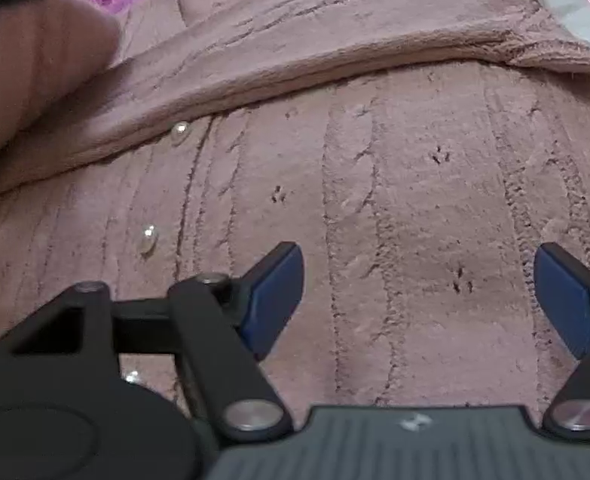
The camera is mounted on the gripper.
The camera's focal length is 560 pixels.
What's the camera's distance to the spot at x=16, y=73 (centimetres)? Roughly 29.6 centimetres.
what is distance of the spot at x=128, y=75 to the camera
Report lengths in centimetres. Roughly 36.1 centimetres.
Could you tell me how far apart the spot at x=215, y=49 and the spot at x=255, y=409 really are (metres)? Roughly 0.284 metres.
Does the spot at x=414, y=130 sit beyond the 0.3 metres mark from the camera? Nope.
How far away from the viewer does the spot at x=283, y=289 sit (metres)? Roughly 0.122 metres.
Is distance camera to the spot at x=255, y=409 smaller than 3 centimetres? Nope.
